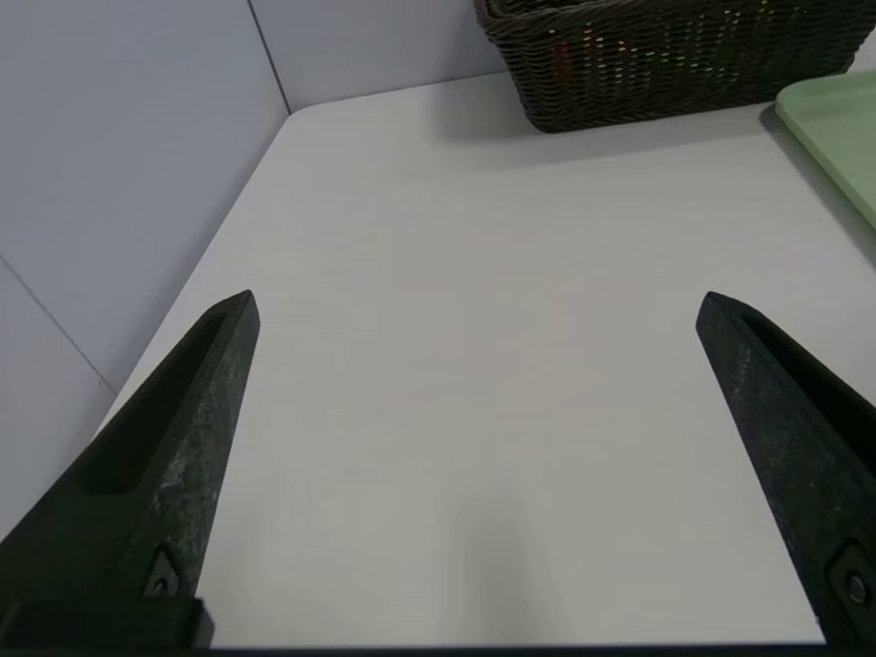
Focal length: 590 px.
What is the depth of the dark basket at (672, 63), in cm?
42.8
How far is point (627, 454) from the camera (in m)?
0.25
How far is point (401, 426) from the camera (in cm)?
28.4
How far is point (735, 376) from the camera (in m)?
0.11
